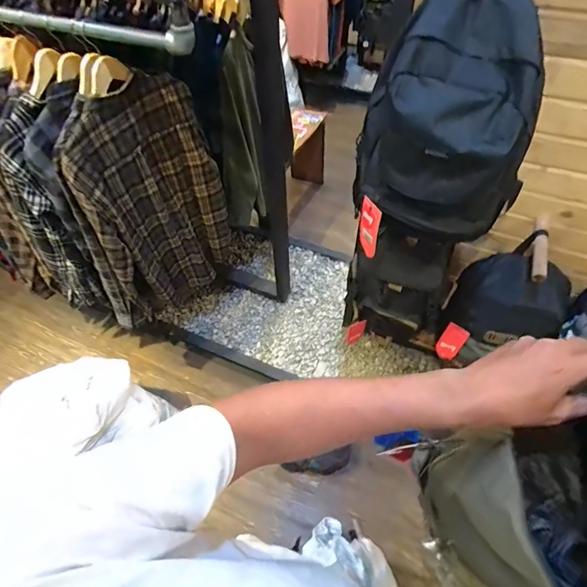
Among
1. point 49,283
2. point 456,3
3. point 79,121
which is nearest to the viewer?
point 456,3

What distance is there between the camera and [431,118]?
0.572m

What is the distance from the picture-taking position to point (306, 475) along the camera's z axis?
1.417 metres

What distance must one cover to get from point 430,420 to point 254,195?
1281mm

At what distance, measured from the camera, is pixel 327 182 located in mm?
2483

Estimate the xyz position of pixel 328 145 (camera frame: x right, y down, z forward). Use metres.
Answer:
(0.215, -0.915, 2.272)

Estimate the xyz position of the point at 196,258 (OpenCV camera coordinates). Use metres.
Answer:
(-0.375, -0.134, 1.417)

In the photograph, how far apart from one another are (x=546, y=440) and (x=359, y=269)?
70.4 centimetres

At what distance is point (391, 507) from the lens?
1.310 metres

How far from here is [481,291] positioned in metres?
1.017

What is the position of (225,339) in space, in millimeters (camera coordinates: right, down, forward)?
(-325, 220, 1758)

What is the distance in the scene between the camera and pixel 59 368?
1389mm

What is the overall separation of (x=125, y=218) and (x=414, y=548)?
56.13 inches

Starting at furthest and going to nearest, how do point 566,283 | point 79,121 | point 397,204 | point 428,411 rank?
1. point 566,283
2. point 79,121
3. point 397,204
4. point 428,411

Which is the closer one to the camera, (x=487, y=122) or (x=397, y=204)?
(x=487, y=122)

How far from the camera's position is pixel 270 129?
136.7cm

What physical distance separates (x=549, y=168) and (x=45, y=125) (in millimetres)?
1264

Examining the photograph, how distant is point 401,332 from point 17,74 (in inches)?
49.67

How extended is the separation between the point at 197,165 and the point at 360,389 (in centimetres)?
101.9

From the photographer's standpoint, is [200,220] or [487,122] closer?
[487,122]

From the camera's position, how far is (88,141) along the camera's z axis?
0.916 metres

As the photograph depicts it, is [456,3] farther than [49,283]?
No

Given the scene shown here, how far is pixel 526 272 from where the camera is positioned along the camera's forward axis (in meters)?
0.930
